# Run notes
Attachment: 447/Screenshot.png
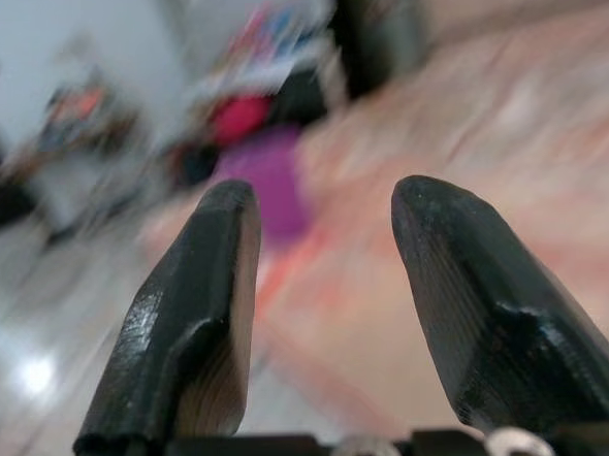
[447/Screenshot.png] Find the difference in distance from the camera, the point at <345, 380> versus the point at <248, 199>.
0.15 metres
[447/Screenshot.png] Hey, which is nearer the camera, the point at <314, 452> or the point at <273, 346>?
the point at <314, 452>
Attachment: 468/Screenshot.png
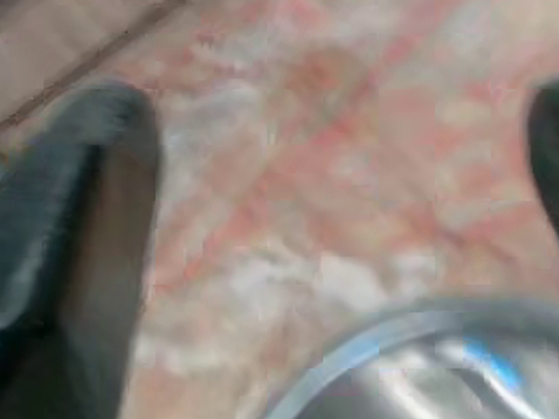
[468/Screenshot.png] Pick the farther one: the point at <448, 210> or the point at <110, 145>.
the point at <448, 210>
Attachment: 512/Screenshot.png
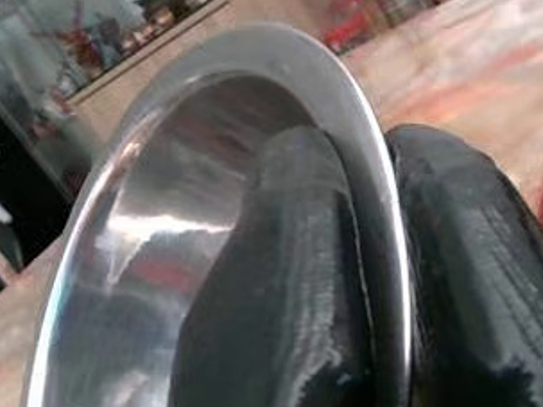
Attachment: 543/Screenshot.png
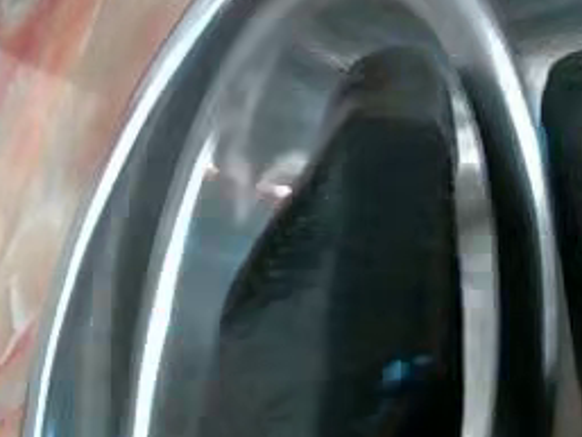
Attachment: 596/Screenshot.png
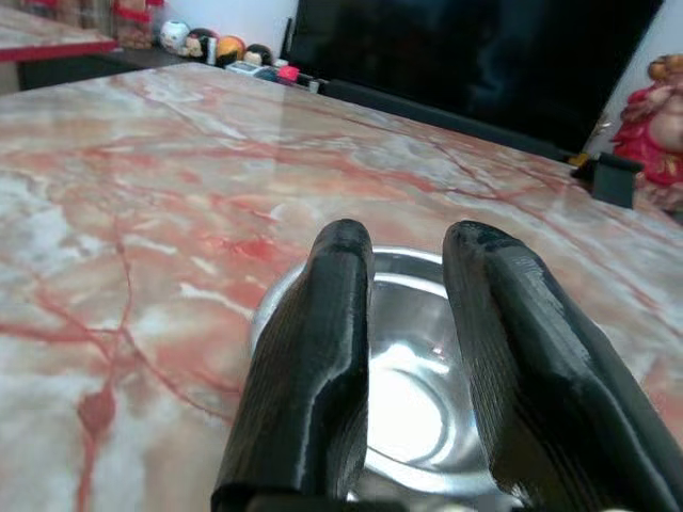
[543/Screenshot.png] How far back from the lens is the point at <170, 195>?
0.20 metres
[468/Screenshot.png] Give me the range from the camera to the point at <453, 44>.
0.43 metres
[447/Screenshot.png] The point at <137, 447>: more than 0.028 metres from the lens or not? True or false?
true
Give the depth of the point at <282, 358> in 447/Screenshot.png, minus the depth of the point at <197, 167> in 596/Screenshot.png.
-0.13 metres
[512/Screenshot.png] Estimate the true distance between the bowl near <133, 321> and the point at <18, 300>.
0.93 metres
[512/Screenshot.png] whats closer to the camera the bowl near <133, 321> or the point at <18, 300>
the bowl near <133, 321>
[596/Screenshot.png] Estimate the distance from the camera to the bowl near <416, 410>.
0.20 metres
